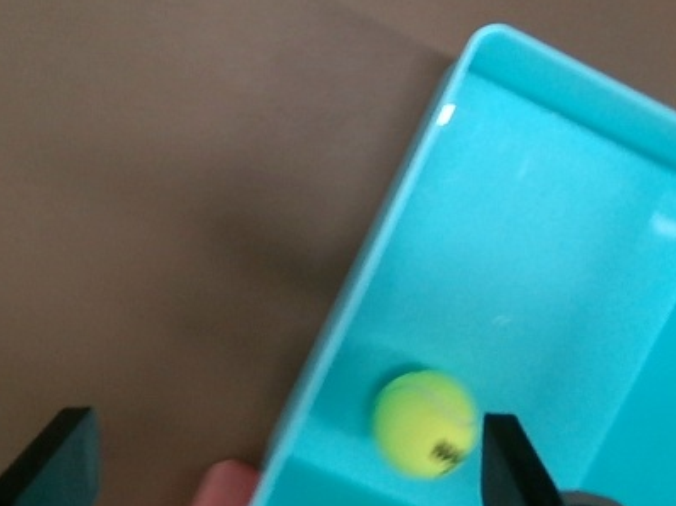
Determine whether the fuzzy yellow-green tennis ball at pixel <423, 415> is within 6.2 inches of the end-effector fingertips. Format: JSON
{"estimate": false}
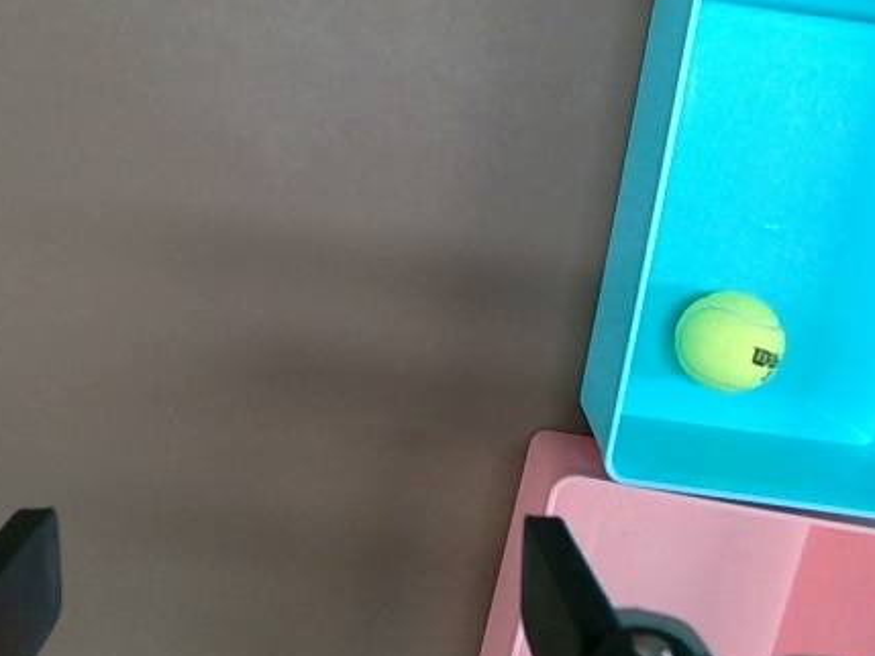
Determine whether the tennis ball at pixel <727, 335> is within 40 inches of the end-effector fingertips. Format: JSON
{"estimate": true}
